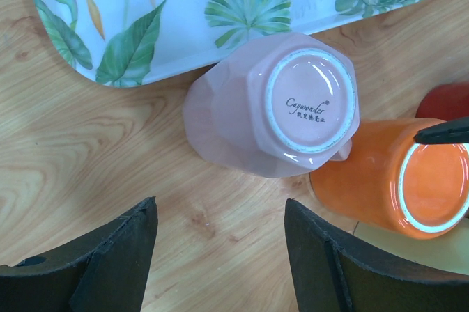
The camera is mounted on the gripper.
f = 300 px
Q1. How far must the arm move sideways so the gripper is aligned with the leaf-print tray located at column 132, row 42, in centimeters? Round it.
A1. 6 centimeters to the left

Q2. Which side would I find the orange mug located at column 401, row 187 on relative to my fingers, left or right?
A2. Right

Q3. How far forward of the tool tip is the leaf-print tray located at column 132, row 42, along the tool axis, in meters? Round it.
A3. 0.12 meters

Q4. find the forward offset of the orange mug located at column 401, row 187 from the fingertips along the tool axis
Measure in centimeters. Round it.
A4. 3 centimeters

